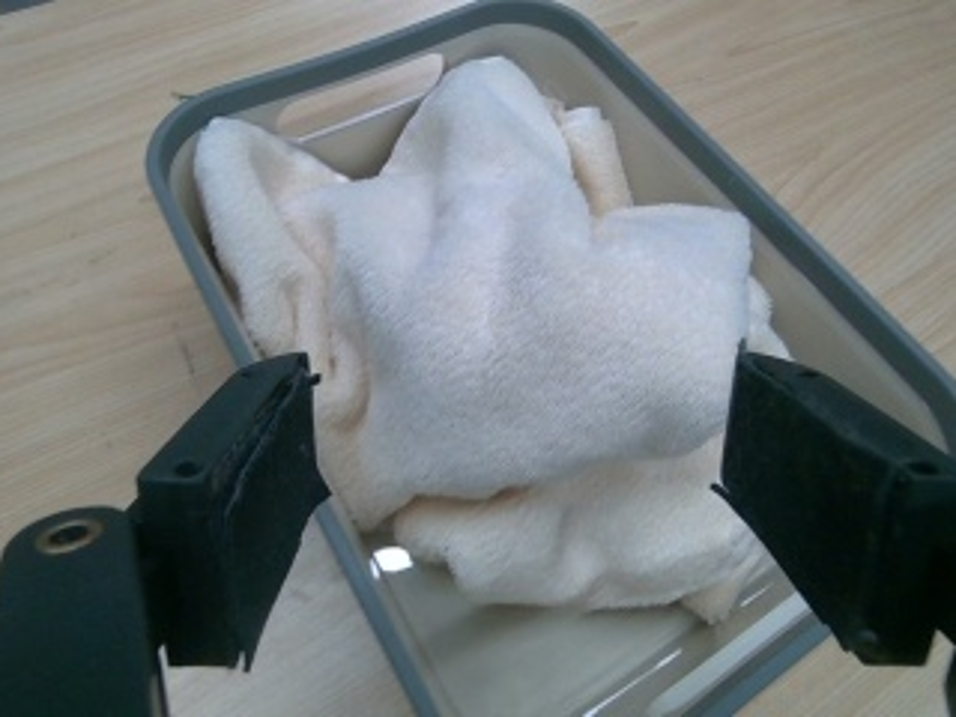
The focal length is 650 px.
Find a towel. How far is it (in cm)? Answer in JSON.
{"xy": [512, 312], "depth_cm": 18.8}
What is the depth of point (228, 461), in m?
0.073
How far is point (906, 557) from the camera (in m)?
0.068
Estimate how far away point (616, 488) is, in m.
0.217
